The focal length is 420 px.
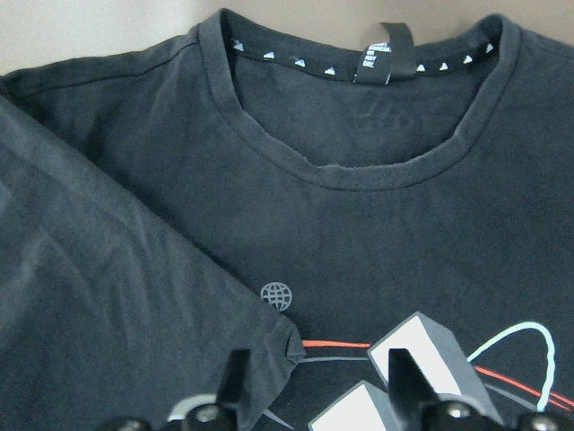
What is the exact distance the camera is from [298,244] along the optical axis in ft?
0.865

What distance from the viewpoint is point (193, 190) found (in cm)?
27.0

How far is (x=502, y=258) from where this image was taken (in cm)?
26.5

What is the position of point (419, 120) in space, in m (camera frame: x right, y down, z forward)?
(0.092, -0.068, 0.290)

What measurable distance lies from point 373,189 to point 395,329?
0.113m

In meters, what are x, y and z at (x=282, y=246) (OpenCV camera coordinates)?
(-0.003, 0.018, 0.263)

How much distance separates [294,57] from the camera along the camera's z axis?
289mm

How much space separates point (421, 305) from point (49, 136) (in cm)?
25.1

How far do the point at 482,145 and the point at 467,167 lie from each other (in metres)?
0.019

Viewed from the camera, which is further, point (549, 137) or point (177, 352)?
point (549, 137)

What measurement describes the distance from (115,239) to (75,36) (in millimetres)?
149

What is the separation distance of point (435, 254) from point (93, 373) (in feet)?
0.721

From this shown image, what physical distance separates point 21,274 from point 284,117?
0.191 m

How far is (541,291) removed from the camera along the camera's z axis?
0.855 feet

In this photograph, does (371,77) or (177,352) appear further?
(371,77)

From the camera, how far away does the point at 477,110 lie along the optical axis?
0.282 meters

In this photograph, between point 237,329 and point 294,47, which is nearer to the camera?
point 237,329

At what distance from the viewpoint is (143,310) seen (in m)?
0.252

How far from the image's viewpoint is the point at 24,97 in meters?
0.274

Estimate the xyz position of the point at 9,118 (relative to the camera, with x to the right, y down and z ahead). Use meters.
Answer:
(-0.172, -0.061, 0.256)

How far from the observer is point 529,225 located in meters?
0.272
